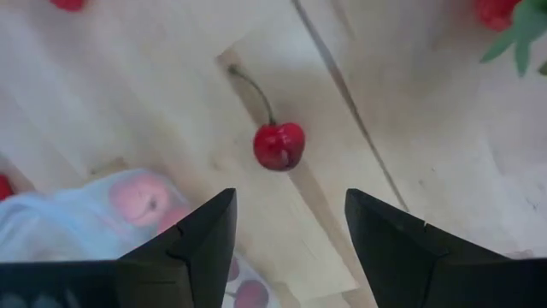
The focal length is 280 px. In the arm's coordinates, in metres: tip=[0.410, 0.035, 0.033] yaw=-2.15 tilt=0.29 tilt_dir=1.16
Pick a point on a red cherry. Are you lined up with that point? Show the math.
Red cherry: at (279, 146)
Where the gripper would land: (314, 163)
Gap right in the picture: about -0.013 m
Gap up in the picture: about 0.014 m
Picture right, in the arm's axes = (cos(yaw), sin(yaw)) = (cos(-2.15), sin(-2.15)) = (-0.547, -0.837)
Picture up, in the arm's axes = (-sin(yaw), cos(yaw)) = (0.837, -0.547)
Move = gap right * picture right + gap up * picture up = -0.013 * (-0.547, -0.837) + 0.014 * (0.837, -0.547) = (0.019, 0.003) m
New position = tip + move = (0.410, 0.035) + (0.019, 0.003) = (0.429, 0.038) m
Distance to move = sqrt(0.019^2 + 0.003^2) = 0.019 m
Lined up (within 0.02 m)? 0.019 < 0.02, so yes
